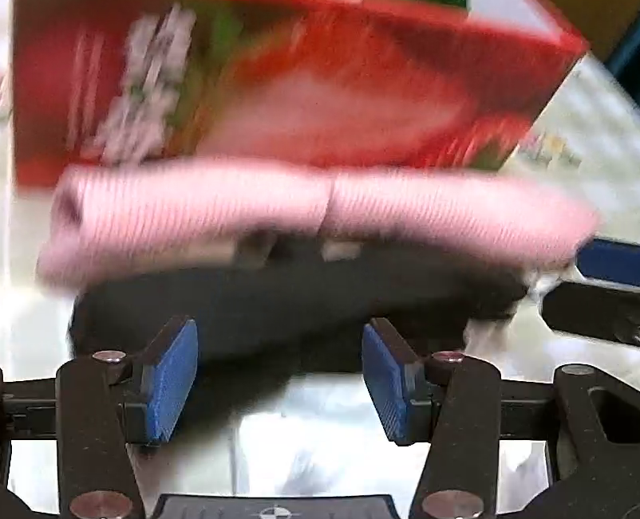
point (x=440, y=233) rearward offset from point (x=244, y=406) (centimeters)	7.4
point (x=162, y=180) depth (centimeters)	25.5
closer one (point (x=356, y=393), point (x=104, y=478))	point (x=104, y=478)
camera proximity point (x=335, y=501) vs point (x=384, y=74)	point (x=335, y=501)
